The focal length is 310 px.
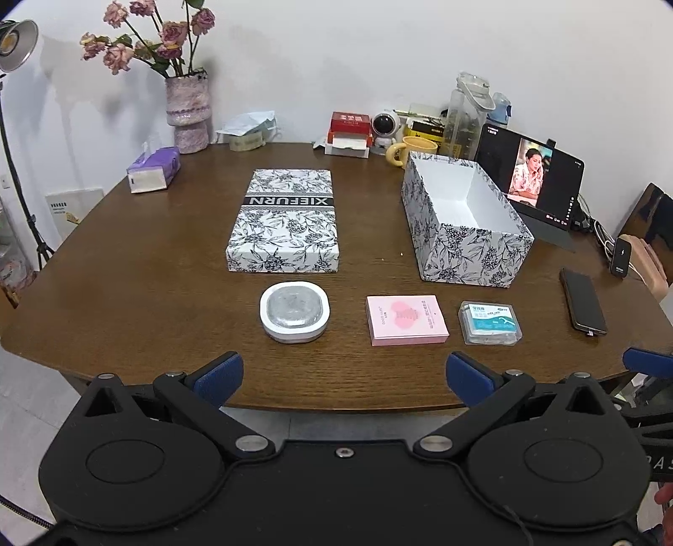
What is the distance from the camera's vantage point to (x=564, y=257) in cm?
55.3

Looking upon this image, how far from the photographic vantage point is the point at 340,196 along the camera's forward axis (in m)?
0.62

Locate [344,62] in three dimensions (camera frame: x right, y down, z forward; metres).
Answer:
(0.000, -0.589, 0.718)

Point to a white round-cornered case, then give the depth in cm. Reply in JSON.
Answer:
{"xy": [294, 313], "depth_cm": 34.7}

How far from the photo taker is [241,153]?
0.78m

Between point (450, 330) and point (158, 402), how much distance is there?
369mm

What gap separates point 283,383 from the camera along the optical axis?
316mm

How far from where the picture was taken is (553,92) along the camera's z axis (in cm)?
71.7

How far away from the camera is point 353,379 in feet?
1.07

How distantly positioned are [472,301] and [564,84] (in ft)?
2.92

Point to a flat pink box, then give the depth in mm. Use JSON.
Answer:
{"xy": [406, 320], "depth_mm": 373}

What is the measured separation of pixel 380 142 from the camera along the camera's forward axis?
2.709 ft

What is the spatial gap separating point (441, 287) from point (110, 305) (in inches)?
19.27

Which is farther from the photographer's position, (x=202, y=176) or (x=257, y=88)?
(x=257, y=88)

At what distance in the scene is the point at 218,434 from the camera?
2.42 inches

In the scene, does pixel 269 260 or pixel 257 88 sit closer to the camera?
pixel 269 260

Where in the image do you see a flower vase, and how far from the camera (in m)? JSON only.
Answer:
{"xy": [187, 111], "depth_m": 0.680}

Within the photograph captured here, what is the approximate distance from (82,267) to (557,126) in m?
1.34

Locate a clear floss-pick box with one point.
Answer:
(489, 322)

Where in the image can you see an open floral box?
(462, 223)

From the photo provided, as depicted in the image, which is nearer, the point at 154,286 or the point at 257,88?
the point at 154,286

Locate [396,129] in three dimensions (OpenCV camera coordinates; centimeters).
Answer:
(14.0, -40.4, 78.7)
